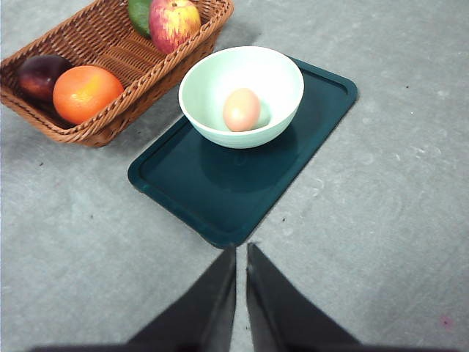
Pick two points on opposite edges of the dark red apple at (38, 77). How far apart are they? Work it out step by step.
True span ≈ 5.8 cm
Endpoints: (28, 96), (52, 55)
Span in the image = √((52 − 28)² + (96 − 55)²) = 48 px
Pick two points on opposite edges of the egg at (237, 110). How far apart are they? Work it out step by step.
True span ≈ 4.2 cm
Endpoints: (223, 110), (259, 110)
Span in the image = 259 − 223 = 36 px
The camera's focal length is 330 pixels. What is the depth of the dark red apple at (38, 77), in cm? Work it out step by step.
Depth = focal length × true span ÷ span in the image = 330 × 5.8 ÷ 48 = 39.9 cm
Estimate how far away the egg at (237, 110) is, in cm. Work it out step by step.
Depth = focal length × true span ÷ span in the image = 330 × 4.2 ÷ 36 = 38.5 cm
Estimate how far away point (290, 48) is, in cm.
47.5
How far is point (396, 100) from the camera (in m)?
0.404
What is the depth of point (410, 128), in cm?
37.9
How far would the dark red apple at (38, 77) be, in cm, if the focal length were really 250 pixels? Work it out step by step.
Depth = focal length × true span ÷ span in the image = 250 × 5.8 ÷ 48 = 30.2 cm
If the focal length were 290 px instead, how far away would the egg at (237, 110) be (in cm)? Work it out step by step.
Depth = focal length × true span ÷ span in the image = 290 × 4.2 ÷ 36 = 33.8 cm
